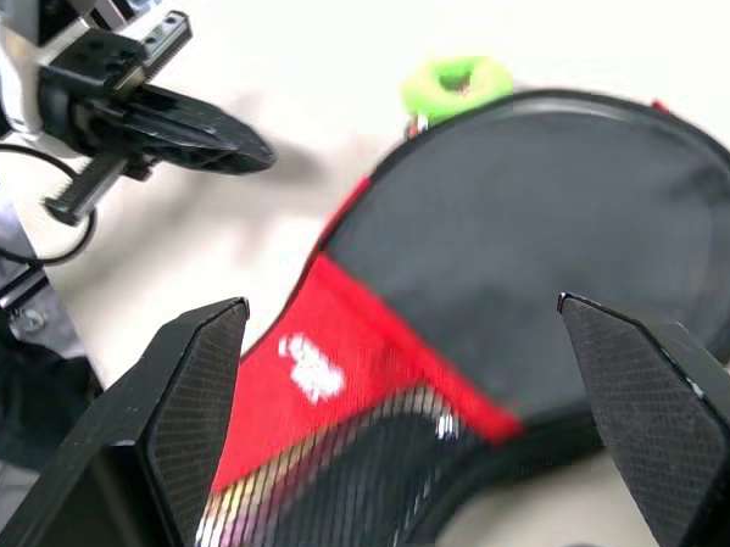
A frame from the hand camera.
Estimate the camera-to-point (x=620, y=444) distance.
Estimated at 8.3 cm.

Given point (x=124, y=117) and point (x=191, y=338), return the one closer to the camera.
The closer one is point (x=191, y=338).

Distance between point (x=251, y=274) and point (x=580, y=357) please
Just about 18.9 cm.

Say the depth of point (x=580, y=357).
Looks like 9.9 cm.

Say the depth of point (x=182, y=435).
Depth: 6.7 cm.

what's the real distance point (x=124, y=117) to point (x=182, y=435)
roughly 21.1 cm

